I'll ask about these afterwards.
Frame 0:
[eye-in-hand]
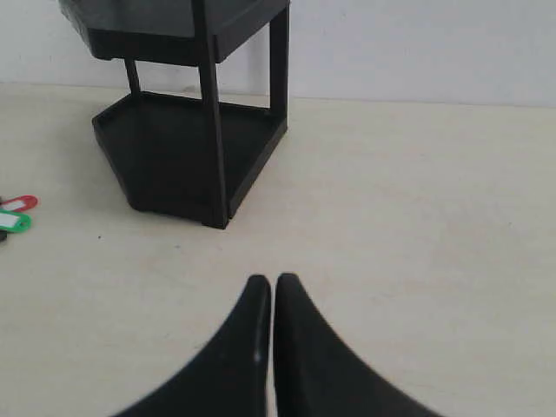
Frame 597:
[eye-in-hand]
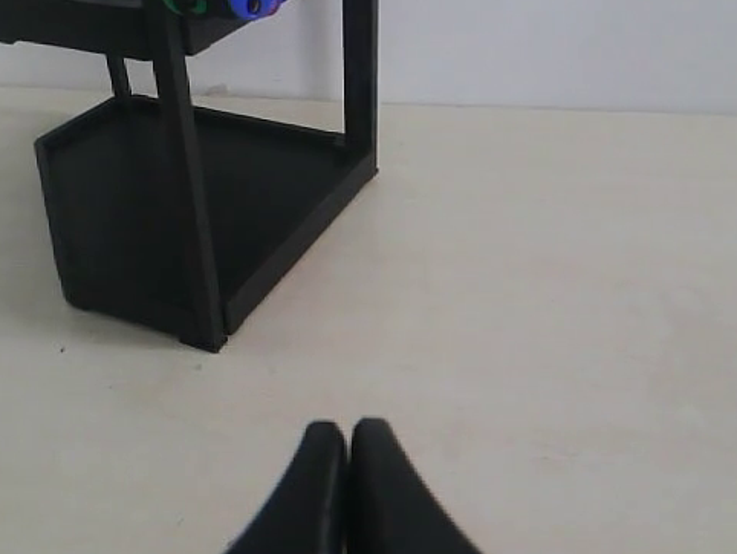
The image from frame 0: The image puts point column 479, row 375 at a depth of 0.289 m.
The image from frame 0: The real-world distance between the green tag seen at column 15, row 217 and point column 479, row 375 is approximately 0.419 m.
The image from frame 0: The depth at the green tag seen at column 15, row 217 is 0.415 m.
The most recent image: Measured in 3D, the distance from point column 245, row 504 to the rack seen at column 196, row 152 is 0.158 m.
